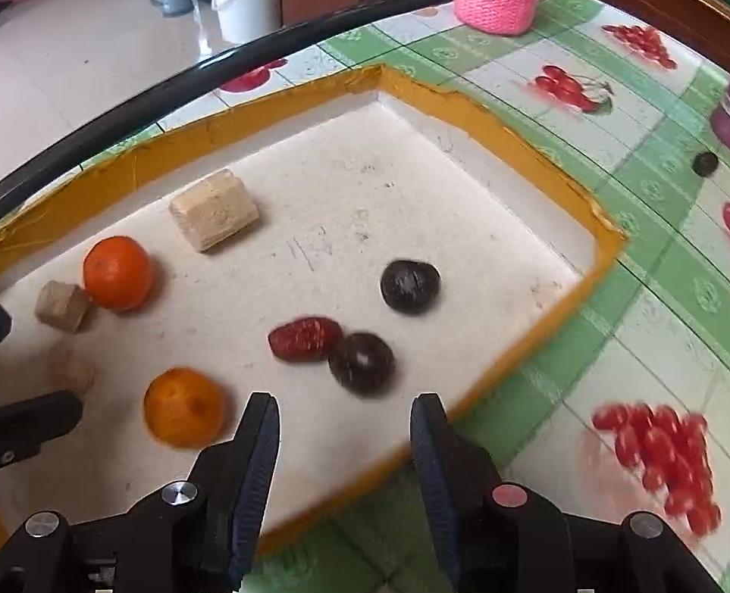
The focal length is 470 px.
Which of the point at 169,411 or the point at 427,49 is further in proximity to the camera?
the point at 427,49

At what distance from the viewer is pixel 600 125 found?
0.302m

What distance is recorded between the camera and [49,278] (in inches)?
8.16

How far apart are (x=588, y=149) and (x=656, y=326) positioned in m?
0.136

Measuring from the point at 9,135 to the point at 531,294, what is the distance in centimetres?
202.4

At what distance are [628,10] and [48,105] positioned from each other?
81.77 inches

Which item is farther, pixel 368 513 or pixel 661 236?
pixel 661 236

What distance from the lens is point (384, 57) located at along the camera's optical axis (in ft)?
1.073

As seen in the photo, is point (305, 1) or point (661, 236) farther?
point (305, 1)

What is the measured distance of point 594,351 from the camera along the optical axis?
205mm

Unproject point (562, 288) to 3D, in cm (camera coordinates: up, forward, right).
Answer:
(0.4, 22.1, 9.9)

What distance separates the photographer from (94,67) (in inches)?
64.27

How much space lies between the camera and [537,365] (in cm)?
20.0

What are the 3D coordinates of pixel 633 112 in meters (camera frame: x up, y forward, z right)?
(0.150, 0.319, 0.225)

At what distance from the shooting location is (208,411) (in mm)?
161

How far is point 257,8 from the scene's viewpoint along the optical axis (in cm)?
153.5

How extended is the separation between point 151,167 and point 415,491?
0.202 metres
